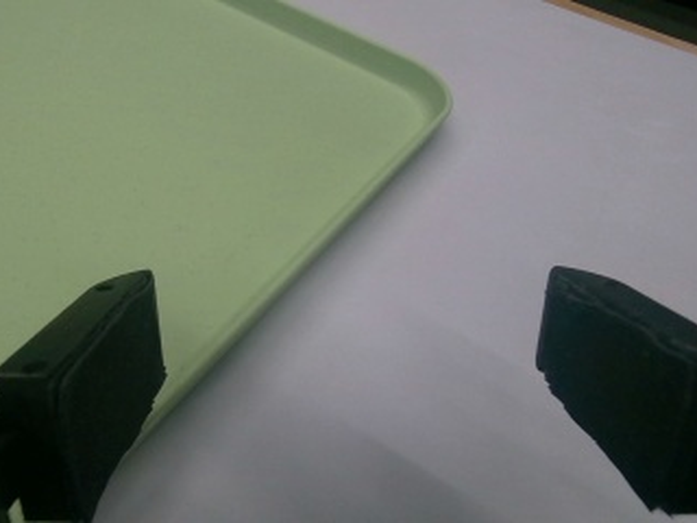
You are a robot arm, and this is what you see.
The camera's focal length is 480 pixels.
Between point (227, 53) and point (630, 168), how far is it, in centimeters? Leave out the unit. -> 20.4
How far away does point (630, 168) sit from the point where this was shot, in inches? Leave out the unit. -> 9.4
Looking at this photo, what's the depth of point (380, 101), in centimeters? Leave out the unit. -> 22.5
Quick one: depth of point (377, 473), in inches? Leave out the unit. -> 4.7
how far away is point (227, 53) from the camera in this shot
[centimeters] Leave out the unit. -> 22.7
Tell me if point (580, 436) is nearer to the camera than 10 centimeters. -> Nope.
